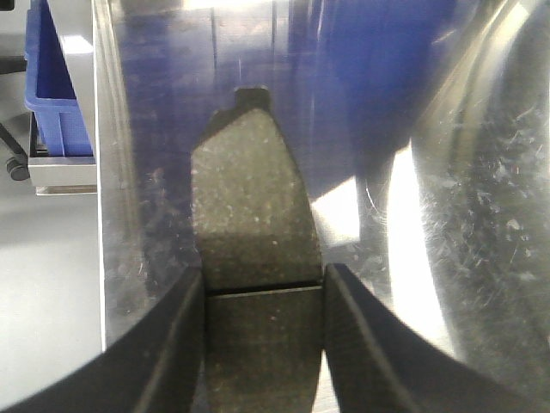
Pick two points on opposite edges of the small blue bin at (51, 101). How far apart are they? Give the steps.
True size ≈ 29.0 cm
Edges: (26, 22), (68, 156)
Apparent size = sqrt((68 - 26)^2 + (156 - 22)^2) = 140 px
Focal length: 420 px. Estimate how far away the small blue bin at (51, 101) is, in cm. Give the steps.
Distance = focal length * true size / apparent size = 420 * 29.0 / 140 = 87.0 cm
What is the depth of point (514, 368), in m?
0.293
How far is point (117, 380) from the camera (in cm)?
6.5
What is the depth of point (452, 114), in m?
0.425
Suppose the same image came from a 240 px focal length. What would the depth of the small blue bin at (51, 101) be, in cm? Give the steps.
Distance = focal length * true size / apparent size = 240 * 29.0 / 140 = 49.7 cm
